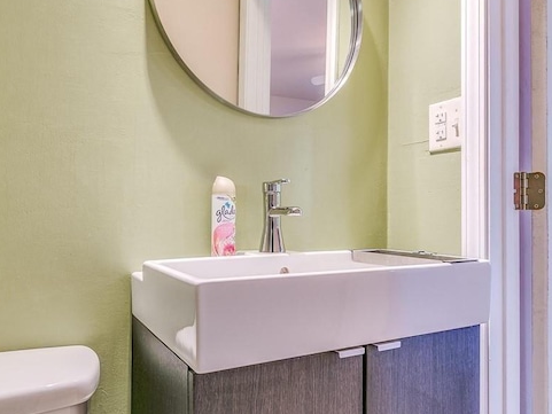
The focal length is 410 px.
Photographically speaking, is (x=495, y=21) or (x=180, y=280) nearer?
(x=180, y=280)

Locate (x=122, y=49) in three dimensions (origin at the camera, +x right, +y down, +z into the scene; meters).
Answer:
(-0.33, -0.34, 0.88)

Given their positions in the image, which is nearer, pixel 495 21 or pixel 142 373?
pixel 142 373

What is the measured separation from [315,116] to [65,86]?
23.8 inches

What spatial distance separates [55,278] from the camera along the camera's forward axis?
0.81 m

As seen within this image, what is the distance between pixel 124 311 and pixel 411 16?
1074mm

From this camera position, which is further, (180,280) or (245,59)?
(245,59)

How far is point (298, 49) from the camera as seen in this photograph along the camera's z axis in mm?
1087

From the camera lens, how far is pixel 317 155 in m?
1.12

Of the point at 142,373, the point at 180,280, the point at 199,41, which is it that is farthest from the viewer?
the point at 199,41

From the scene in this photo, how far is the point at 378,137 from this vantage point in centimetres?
122

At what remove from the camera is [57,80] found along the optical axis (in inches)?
32.1

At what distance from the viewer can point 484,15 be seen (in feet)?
3.14

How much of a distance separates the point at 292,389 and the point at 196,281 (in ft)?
0.78

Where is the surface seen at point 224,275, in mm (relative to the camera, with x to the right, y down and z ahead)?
(-115, 152, 910)

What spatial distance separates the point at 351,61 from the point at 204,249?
0.66 meters

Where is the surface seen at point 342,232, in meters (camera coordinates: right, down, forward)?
(0.18, 0.07, 1.14)

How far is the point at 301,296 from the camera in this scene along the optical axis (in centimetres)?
63

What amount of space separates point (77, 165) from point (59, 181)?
0.15ft

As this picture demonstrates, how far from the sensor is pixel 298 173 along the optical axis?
1087 mm

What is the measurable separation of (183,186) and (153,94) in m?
0.21

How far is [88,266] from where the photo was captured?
0.83m

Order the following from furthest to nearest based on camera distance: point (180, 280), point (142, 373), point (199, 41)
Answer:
point (199, 41) > point (142, 373) > point (180, 280)
